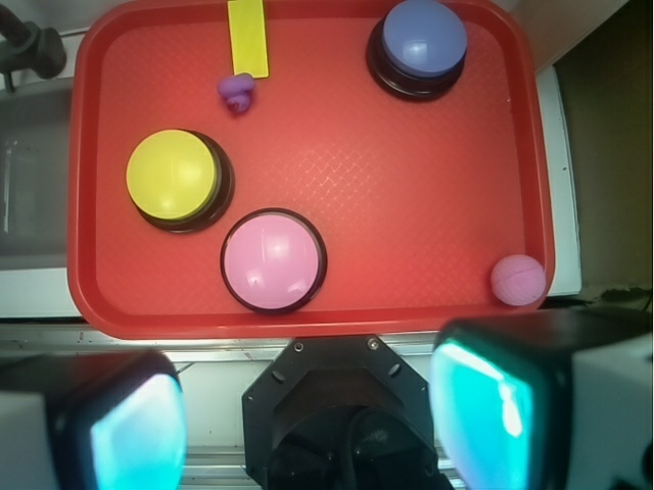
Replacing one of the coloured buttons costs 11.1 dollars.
Input: Do you think pixel 486,109 or the pink button at 274,261 is closer to the camera?
Output: The pink button at 274,261.
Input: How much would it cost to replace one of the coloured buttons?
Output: 11.1 dollars
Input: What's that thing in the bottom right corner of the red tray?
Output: a pink ball
Input: Estimate depth: the blue-purple button at 420,42.
Output: 0.281 m.
Input: Need depth of the red tray at 308,142 from the camera.
Output: 0.311 m.
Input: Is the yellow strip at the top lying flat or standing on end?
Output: lying flat
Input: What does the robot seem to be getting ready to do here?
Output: handle objects on a tray
